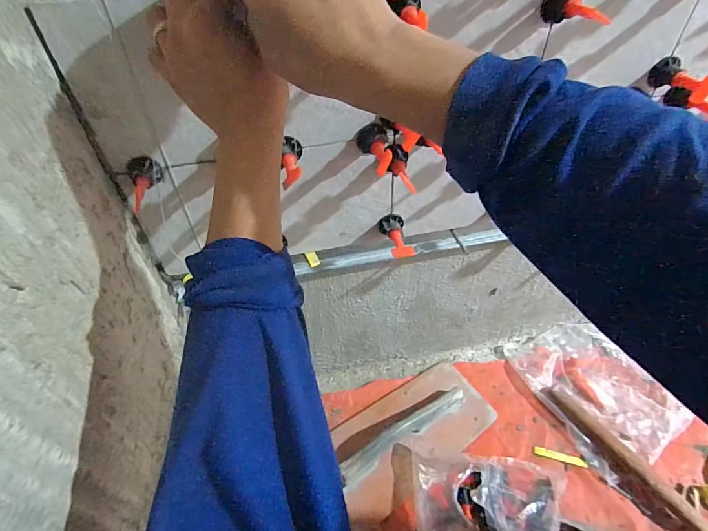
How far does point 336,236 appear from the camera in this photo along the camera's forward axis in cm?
49.2

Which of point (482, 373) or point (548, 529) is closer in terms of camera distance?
point (548, 529)

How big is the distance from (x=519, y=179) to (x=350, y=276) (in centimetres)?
40.9

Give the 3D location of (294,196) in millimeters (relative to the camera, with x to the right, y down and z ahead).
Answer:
(-67, -77, 429)

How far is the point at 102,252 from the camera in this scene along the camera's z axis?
328 millimetres

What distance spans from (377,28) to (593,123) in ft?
0.38

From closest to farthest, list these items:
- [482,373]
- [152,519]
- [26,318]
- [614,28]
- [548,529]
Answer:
[152,519], [26,318], [614,28], [548,529], [482,373]

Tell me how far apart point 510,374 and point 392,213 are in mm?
477

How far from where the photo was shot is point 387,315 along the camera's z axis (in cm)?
68.7

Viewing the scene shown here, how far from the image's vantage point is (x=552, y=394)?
0.75 metres

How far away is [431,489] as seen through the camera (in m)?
0.65

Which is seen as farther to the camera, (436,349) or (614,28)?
(436,349)

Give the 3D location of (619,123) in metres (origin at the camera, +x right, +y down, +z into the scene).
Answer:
(0.121, -0.066, 0.182)

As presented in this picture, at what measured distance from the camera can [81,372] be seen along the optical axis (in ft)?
0.92

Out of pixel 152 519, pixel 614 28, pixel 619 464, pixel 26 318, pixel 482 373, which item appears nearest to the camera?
pixel 152 519

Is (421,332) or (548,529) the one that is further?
(421,332)

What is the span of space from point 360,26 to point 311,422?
0.22 meters

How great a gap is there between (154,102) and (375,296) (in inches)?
16.70

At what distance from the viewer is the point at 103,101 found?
0.31 meters

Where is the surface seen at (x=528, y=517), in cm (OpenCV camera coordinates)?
(24.2, 35.0, 59.7)

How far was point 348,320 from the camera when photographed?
2.206 feet

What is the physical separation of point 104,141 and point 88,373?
0.20 meters

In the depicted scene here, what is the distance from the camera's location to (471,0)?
0.33 metres
